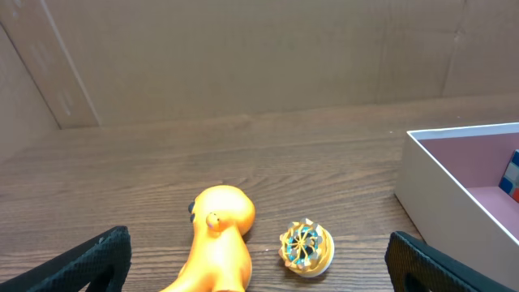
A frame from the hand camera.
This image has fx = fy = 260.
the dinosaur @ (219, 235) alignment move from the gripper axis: Left 35 mm, then down 97 mm.
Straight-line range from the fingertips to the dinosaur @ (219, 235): 144 mm.
